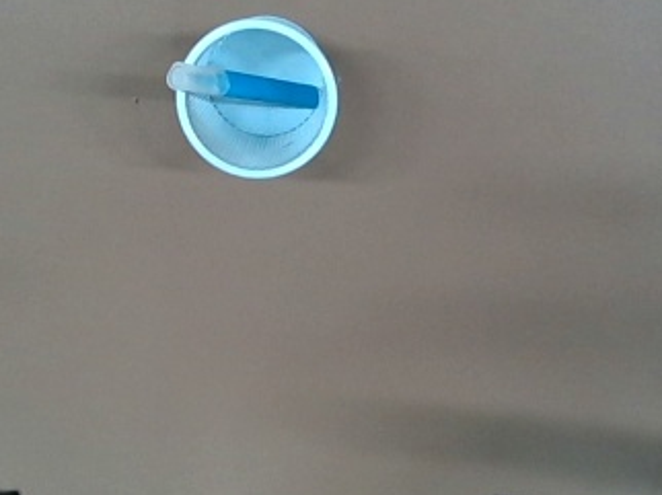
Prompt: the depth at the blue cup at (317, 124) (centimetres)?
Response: Approximately 49 cm.

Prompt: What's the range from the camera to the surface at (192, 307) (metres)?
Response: Close to 0.59 m.

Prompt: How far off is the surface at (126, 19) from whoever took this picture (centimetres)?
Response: Somewhere near 52 cm.

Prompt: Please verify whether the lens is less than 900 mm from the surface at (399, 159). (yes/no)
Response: Yes

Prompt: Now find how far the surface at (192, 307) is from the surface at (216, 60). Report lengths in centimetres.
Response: Approximately 18 cm.

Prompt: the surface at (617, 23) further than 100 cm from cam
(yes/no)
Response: No

